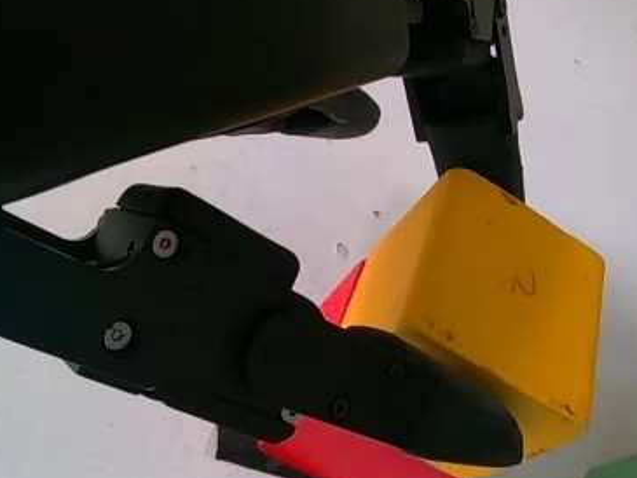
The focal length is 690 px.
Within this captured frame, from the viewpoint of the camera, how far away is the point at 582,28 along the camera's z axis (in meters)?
0.358

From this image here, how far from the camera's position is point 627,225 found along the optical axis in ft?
0.994

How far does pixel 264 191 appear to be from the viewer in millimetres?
235

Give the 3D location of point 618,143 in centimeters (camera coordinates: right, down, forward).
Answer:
(14.6, -4.6, 32.5)

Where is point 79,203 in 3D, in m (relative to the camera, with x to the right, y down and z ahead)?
(-0.072, -0.011, 0.210)

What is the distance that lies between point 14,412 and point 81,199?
0.065 metres

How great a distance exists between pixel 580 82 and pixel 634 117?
35 millimetres

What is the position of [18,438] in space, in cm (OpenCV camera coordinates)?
(-7.6, 5.1, 17.8)

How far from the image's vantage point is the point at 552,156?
301 mm

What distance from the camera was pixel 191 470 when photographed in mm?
190

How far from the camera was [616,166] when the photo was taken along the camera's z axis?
1.040 ft

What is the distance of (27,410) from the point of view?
0.181m

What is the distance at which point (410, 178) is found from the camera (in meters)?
0.258

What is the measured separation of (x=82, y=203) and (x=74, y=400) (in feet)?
0.195

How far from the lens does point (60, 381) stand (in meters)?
0.187
